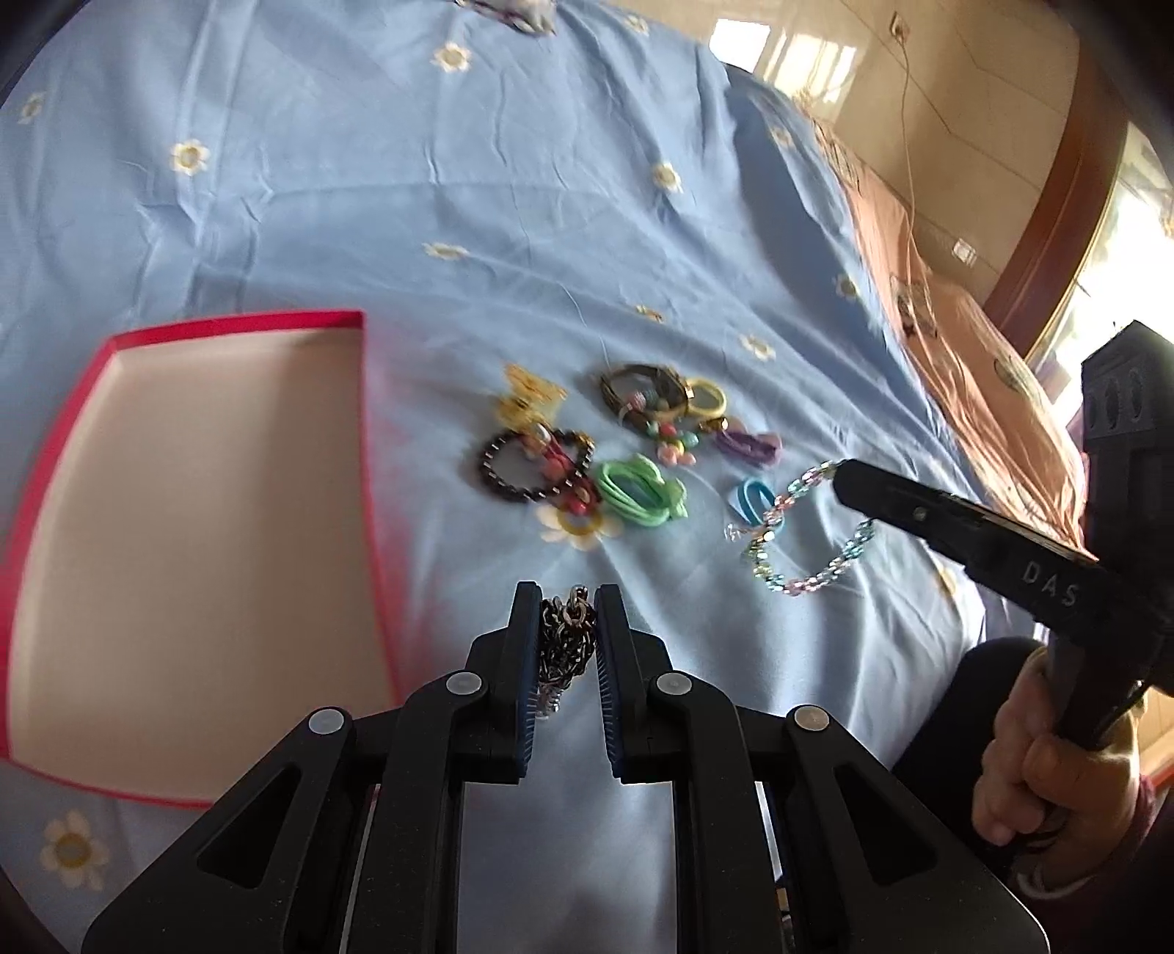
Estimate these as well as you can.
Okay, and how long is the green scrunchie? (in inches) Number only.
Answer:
2.1
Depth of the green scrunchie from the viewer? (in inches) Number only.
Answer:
9.7
